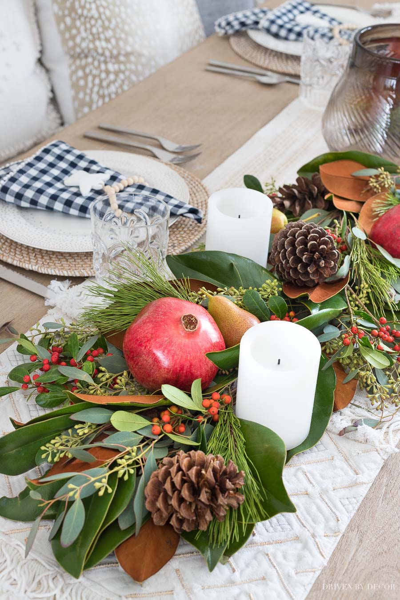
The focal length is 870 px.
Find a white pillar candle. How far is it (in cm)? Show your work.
Location: (279, 378)
Edge pixels: (275, 321), (288, 449)
Size in pixels = sqrt((288 - 275)^2 + (449 - 321)^2) = 129 px
Real size: about 12.0 cm
Depth = focal length * real size / size in pixels = 870 * 12.0 / 129 = 80.9 cm
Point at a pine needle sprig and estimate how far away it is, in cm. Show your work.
Location: (251, 488)
Edge pixels: (228, 404), (238, 540)
Size in pixels = sqrt((238 - 228)^2 + (540 - 404)^2) = 136 px
Real size: about 12.0 cm
Depth = focal length * real size / size in pixels = 870 * 12.0 / 136 = 76.8 cm
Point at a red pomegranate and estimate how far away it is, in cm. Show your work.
Location: (172, 344)
Edge pixels: (124, 355), (221, 334)
Size in pixels = sqrt((221 - 124)^2 + (355 - 334)^2) = 99 px
Real size: about 9.5 cm
Depth = focal length * real size / size in pixels = 870 * 9.5 / 99 = 83.5 cm
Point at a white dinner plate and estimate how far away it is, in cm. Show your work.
Location: (310, 20)
Edge pixels: (257, 42), (377, 18)
Size in pixels = sqrt((377 - 257)^2 + (42 - 18)^2) = 122 px
Real size: about 23.6 cm
Depth = focal length * real size / size in pixels = 870 * 23.6 / 122 = 168.3 cm
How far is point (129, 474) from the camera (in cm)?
77.5
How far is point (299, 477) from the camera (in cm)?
82.8
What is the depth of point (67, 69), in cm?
187.8
